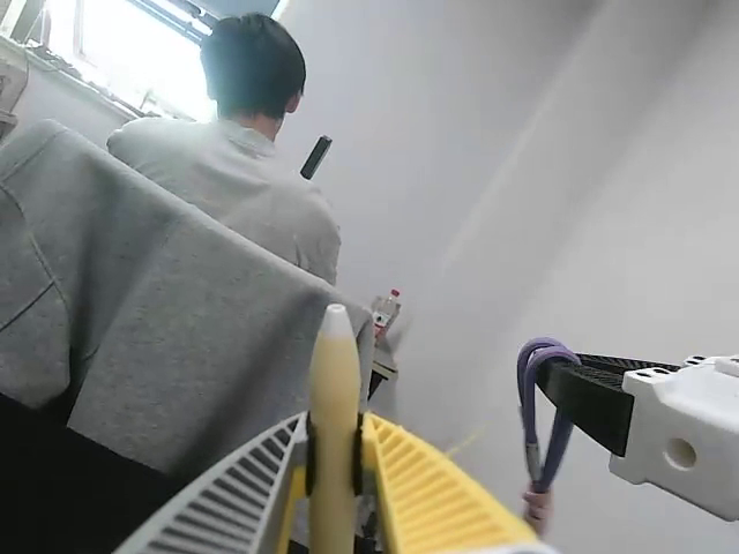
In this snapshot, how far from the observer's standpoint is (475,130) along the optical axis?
7.336 feet

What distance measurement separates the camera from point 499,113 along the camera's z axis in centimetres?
223.5

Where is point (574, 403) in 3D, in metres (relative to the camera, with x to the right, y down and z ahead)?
(0.095, 0.056, 0.241)

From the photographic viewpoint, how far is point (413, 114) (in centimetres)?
222.9

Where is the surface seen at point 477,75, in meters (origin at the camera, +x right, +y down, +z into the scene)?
(0.468, -0.879, 2.231)

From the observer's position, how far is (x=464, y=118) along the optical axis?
2.23 metres

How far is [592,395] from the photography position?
232 millimetres

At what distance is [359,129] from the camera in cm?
222.6

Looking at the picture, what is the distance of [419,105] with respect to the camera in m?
2.23

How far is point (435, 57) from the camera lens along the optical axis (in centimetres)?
222.6
